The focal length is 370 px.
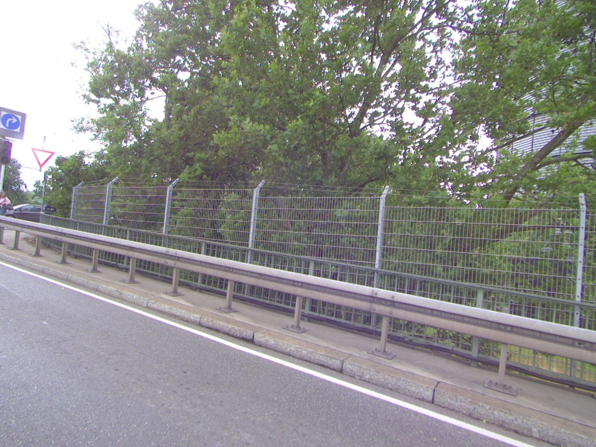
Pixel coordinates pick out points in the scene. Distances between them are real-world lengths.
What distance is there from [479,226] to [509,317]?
2125mm

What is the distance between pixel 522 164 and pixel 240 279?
608 centimetres

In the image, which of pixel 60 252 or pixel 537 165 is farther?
pixel 60 252

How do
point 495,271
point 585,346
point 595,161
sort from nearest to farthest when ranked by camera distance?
1. point 585,346
2. point 495,271
3. point 595,161

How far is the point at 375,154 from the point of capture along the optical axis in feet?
23.2

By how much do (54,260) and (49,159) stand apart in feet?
24.8

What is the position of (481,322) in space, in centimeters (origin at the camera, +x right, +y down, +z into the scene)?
(205, 107, 411)

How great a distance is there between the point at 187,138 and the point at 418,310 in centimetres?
986

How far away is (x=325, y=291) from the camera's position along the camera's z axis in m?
5.10

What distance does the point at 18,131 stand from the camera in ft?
45.8

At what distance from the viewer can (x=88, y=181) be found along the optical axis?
52.0 feet

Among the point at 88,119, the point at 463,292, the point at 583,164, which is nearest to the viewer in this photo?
the point at 463,292

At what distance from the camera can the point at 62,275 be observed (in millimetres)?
7591

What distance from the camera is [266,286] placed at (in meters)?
5.52

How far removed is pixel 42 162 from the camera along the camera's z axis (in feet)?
48.1

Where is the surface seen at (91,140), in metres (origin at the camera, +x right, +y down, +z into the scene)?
(-10.93, -4.25, 19.52)

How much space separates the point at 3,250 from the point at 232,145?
7.04 meters

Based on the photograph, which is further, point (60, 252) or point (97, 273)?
point (60, 252)

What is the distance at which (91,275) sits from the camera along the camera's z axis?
767 cm

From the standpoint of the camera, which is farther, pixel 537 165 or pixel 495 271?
pixel 537 165

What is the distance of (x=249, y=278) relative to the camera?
574 centimetres

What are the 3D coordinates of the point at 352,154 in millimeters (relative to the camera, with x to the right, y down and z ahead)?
(1247, -1514, 8487)

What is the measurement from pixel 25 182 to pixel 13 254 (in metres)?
44.0
